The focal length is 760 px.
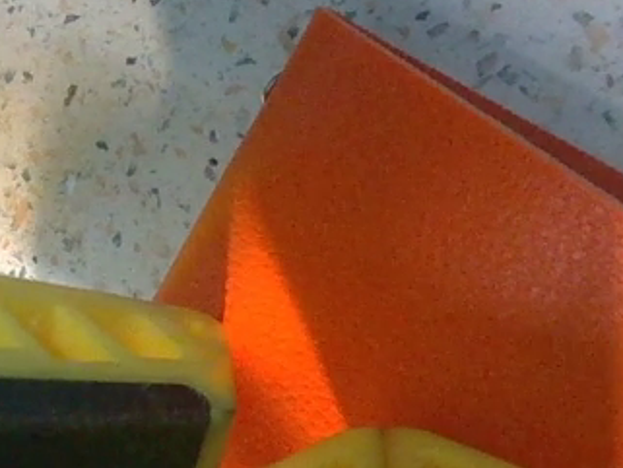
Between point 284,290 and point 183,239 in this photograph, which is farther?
point 183,239

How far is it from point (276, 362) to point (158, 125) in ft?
0.16

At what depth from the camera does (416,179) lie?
9.5cm

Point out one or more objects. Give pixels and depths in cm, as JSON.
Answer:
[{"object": "wallet", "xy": [472, 276], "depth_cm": 9.0}]

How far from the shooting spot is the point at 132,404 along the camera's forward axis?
0.07m

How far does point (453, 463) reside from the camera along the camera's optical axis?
8.1 cm

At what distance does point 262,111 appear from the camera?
0.11 meters

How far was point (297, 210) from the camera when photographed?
0.10 m

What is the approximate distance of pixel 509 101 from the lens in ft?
0.33

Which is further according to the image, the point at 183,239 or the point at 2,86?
the point at 2,86

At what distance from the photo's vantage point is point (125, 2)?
13.6 centimetres

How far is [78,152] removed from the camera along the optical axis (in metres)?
0.14

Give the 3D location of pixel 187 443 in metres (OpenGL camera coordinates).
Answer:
(-0.011, -0.019, -0.072)

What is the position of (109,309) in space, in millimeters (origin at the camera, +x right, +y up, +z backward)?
(-22, -8, -86)

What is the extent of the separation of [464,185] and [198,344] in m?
0.04

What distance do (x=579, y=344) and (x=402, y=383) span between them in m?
0.02

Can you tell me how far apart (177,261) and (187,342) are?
0.03m
